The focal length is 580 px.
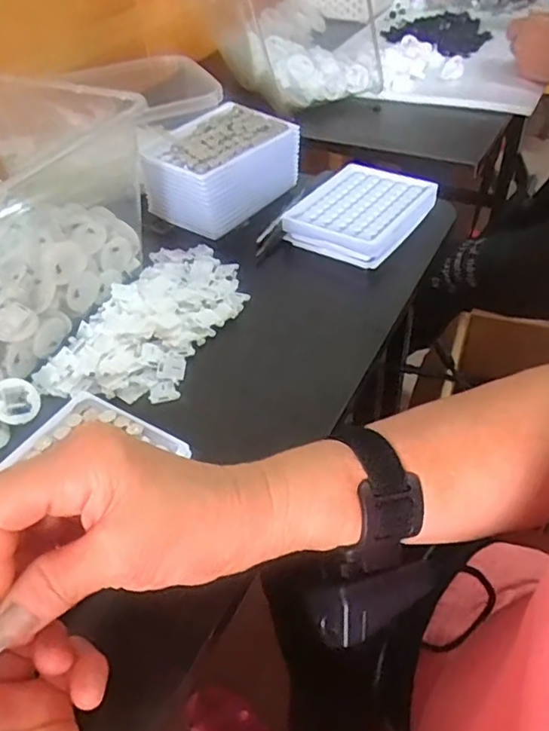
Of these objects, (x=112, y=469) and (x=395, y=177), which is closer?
(x=112, y=469)

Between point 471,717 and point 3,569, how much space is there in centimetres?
24.5

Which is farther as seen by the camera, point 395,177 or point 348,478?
point 395,177

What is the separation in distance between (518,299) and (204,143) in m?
0.590

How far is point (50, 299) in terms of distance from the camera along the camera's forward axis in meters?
0.435

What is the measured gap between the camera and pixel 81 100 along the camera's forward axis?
1.519 ft

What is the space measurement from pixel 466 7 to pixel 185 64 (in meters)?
0.605

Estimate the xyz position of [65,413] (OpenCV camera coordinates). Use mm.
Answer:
(-140, 32, 391)

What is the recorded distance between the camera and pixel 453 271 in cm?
89.2

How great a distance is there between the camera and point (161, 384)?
1.397 feet

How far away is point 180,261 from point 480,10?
2.734 ft

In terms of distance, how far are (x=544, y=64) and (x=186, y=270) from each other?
0.587 metres

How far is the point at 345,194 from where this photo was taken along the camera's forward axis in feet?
1.861

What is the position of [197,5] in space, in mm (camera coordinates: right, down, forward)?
(-110, -511, 828)

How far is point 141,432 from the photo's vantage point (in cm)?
38.2

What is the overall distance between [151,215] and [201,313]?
184 mm

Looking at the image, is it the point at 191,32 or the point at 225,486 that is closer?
the point at 225,486

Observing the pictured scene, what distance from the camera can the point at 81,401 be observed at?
400 millimetres

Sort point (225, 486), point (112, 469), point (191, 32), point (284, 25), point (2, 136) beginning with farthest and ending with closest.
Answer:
point (284, 25) > point (191, 32) > point (2, 136) > point (225, 486) > point (112, 469)

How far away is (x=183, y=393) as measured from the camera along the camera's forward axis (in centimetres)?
42.0

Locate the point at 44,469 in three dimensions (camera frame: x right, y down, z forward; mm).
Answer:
(-91, 41, 229)

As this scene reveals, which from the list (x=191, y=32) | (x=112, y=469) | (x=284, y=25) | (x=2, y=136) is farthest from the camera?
(x=284, y=25)

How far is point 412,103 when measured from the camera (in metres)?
0.760
